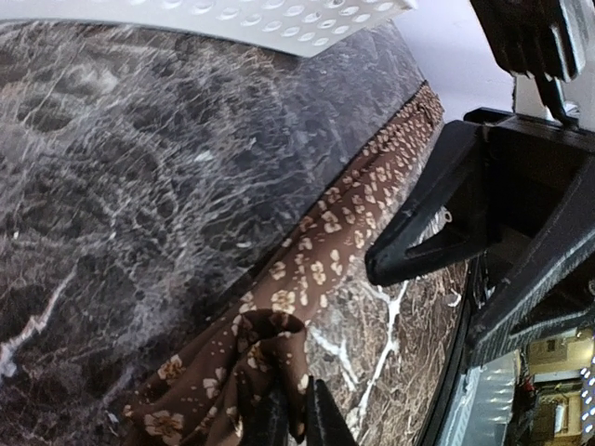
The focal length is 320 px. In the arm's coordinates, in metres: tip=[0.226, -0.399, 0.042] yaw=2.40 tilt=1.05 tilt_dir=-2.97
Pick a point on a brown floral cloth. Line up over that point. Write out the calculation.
Brown floral cloth: pixel (199, 400)
Going straight down, the gripper lands at: (237, 381)
Gap right in the picture ≈ -0.032 m
Gap up in the picture ≈ 0.001 m
Picture right, in the arm's axes = (cos(yaw), sin(yaw)) = (cos(2.40), sin(2.40)) = (-0.737, 0.675)
Picture up, in the arm's axes = (-sin(yaw), cos(yaw)) = (-0.675, -0.737)
Move = gap right × picture right + gap up × picture up = -0.032 × (-0.737, 0.675) + 0.001 × (-0.675, -0.737) = (0.023, -0.022) m
Goal = tip + move = (0.226, -0.399) + (0.023, -0.022) = (0.249, -0.421) m
Length of the move = √(0.023² + (-0.022)²) = 0.032 m
Lined up before moving (within 0.02 m)? 0.032 ≥ 0.02, so no
